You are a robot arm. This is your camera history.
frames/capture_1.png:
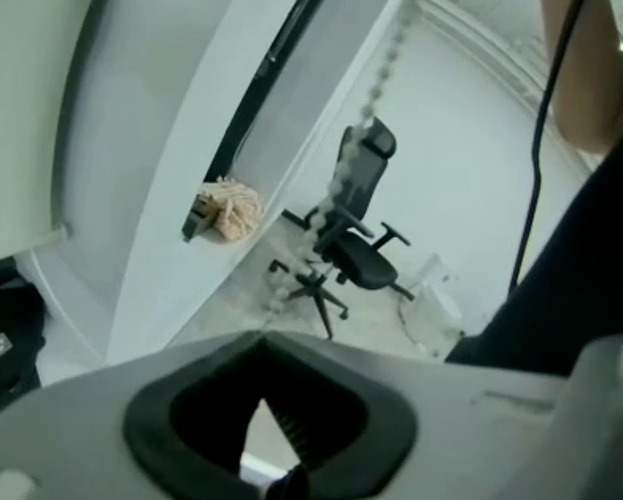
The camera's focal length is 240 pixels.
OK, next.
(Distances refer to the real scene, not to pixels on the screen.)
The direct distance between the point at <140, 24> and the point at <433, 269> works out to 2.76 metres.
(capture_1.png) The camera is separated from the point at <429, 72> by 1.82 metres.
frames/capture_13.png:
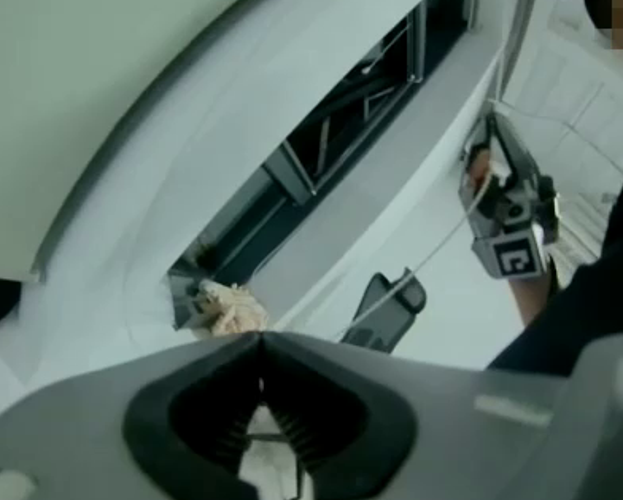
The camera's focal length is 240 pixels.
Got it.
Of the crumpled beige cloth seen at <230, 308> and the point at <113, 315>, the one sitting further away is the crumpled beige cloth seen at <230, 308>.
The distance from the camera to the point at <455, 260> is 2.14 metres.
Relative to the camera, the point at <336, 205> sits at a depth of 0.97 metres.
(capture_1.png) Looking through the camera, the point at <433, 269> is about 2.46 metres away.
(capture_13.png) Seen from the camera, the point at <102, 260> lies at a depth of 0.18 metres.
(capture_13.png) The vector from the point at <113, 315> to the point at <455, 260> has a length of 2.45 metres.
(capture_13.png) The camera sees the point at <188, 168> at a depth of 0.19 metres.
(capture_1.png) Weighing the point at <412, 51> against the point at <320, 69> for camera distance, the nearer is the point at <320, 69>.
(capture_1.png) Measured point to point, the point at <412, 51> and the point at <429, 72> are 0.24 metres apart.
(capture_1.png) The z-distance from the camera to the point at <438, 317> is 2.21 metres.
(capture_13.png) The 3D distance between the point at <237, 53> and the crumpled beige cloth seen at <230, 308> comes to 0.74 metres.
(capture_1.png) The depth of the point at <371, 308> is 2.11 metres.
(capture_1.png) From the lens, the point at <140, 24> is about 0.09 metres away.
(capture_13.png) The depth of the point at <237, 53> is 0.18 metres.
